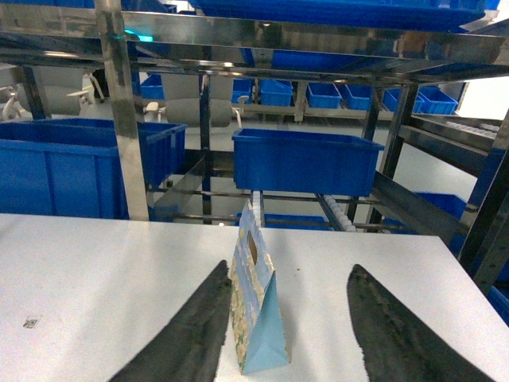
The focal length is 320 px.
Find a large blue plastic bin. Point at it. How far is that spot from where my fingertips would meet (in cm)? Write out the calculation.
Where the fingertips would meet: pixel (289, 268), depth ≈ 10.1 cm
Large blue plastic bin: pixel (273, 159), depth ≈ 98.6 cm
Ahead = object depth - fingertip depth = 98.6 - 10.1 = 88.5 cm
Right of the fingertips ≈ 2.9 cm
Down from the fingertips ≈ -13.9 cm
Total distance = √(ahead² + right² + down²) = √(88.5² + 2.9² + (-13.9)²) = 89.6 cm
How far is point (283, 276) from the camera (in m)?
0.492
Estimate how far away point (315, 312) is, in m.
0.430
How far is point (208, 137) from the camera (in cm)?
123.3
